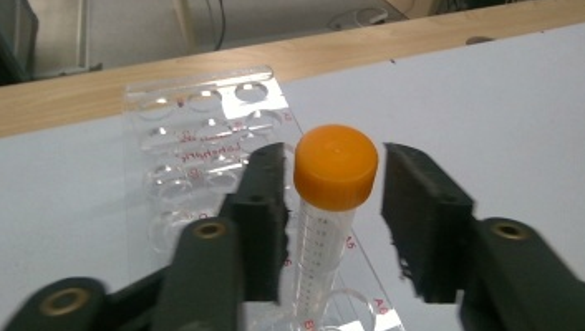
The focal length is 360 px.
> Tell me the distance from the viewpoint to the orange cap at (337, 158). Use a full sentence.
From the lens, the orange cap at (337, 158) is about 8.6 centimeters away.
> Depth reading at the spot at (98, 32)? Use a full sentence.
Relative to the camera, the spot at (98, 32) sits at a depth of 168.0 centimeters.
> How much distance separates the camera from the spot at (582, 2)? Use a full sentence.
The camera sees the spot at (582, 2) at a depth of 50.1 centimeters.
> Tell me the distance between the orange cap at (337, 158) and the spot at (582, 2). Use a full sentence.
The orange cap at (337, 158) and the spot at (582, 2) sit about 62.0 centimeters from each other.
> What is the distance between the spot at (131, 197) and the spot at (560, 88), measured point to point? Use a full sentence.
A string stretched from the spot at (131, 197) to the spot at (560, 88) would measure 37.2 centimeters.
